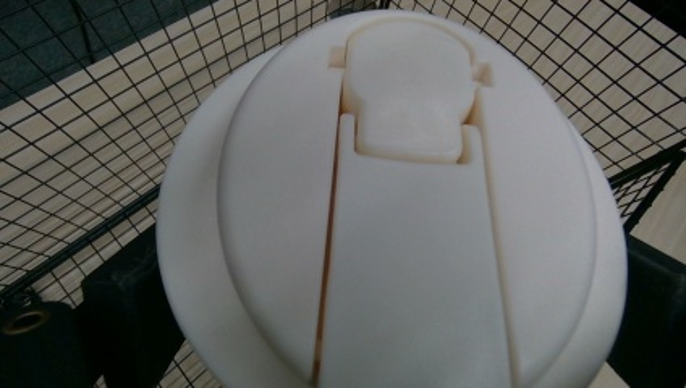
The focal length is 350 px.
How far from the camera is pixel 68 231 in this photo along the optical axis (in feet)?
0.778

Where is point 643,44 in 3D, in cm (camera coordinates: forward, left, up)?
(34.5, -29.7, 14.9)

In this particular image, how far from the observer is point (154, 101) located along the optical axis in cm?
27.9

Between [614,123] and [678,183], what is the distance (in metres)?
0.069

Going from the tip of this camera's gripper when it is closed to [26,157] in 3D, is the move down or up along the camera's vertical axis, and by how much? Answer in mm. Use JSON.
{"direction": "up", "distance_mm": 34}

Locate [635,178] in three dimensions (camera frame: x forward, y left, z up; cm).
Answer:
(19.8, -16.6, 0.9)

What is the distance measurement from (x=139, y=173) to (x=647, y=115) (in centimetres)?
43.1

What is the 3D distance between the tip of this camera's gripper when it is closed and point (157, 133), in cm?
22.5

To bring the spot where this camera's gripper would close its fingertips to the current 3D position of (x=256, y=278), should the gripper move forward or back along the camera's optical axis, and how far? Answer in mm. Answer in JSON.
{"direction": "back", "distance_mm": 63}

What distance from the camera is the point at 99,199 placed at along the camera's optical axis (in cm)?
24.3

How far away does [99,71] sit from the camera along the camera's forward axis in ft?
0.930

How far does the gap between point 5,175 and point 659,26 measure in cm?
59.2

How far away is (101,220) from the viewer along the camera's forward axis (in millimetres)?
241

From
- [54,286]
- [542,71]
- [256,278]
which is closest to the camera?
[256,278]

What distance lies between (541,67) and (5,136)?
447 millimetres

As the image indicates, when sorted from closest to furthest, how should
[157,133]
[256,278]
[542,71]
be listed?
[256,278] < [157,133] < [542,71]

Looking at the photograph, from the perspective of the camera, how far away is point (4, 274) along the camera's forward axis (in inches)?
8.71

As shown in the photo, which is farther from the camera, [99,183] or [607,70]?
[607,70]

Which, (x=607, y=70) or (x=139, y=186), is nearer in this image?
(x=139, y=186)

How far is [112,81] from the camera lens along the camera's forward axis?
282mm

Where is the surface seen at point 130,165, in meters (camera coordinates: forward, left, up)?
(0.255, 0.155, 0.021)

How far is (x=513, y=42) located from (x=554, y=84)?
57 mm

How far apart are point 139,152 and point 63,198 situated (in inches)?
2.28

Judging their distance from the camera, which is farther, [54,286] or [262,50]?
[262,50]

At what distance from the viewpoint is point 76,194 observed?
0.247 metres

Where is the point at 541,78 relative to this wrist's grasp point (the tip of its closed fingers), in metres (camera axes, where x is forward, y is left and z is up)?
(0.209, -0.173, 0.115)

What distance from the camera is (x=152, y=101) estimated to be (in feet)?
0.915
